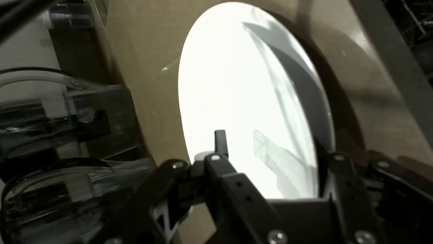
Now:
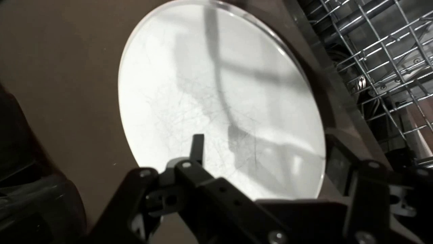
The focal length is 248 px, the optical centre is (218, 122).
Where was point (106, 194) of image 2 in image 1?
hidden
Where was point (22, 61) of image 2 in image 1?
[136, 62]
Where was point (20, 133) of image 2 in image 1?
[130, 120]
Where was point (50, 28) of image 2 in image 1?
[153, 35]
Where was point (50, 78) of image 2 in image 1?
[150, 77]
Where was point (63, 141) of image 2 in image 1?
[155, 131]
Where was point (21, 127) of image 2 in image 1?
[132, 116]
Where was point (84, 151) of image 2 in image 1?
[167, 142]
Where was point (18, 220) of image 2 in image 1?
[116, 189]
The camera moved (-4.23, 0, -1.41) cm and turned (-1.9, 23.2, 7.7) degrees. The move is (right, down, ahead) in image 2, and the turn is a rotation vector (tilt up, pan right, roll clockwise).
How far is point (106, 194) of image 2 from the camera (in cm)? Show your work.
Match in image 1: hidden, so can't triangulate
Estimated depth ≈ 39.3 cm
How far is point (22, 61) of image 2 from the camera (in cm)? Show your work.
Match in image 1: (136, 62)
Lens distortion: small
With the camera's turn undone = (136, 62) rotated by (1.9, -23.2, -7.7) degrees = (-14, 58)
Disparity in x = -14 - 22 = -36 px
Pixels from centre = -14 - 218 = -232 px
Depth = (focal length * move right - pixels from centre * move ahead) / disparity = (248 * (-4.23) - (-232) * (-1.41)) / (-36) = (-1049.04 - 327.12) / (-36) = -1376.16 / (-36) = 38.2 cm
